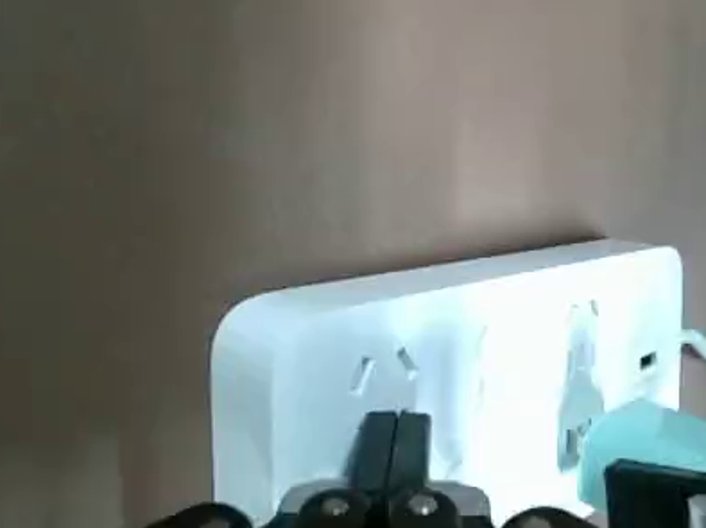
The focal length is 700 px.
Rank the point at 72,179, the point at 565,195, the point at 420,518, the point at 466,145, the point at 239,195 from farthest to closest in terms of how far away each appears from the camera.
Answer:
1. the point at 565,195
2. the point at 466,145
3. the point at 239,195
4. the point at 72,179
5. the point at 420,518

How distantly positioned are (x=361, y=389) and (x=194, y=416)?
39 mm

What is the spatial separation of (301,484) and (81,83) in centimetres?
9.4

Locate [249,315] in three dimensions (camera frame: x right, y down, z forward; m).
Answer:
(-0.023, 0.012, 0.163)

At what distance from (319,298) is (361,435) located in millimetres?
38

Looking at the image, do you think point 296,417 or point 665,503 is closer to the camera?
point 296,417

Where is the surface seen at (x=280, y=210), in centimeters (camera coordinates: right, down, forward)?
(-1.7, -1.3, 17.4)

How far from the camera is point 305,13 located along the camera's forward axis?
172mm

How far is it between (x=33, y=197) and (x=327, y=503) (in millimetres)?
81

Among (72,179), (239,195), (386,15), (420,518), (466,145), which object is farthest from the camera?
(466,145)

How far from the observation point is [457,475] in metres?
0.184

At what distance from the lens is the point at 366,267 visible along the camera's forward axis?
7.64 inches

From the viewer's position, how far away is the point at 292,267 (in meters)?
0.179

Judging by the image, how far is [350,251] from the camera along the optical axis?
0.623 ft

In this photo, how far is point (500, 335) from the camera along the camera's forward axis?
0.190 metres

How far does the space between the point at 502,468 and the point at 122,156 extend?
0.129 metres

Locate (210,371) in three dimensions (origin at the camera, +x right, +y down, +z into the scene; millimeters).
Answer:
(-32, 25, 167)

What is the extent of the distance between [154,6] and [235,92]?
2.5 centimetres

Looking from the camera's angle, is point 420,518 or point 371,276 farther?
point 371,276

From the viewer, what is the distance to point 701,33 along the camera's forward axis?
1.020 feet

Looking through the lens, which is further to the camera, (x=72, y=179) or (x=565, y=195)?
(x=565, y=195)

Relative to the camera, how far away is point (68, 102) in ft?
0.463

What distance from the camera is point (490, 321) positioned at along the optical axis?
187mm
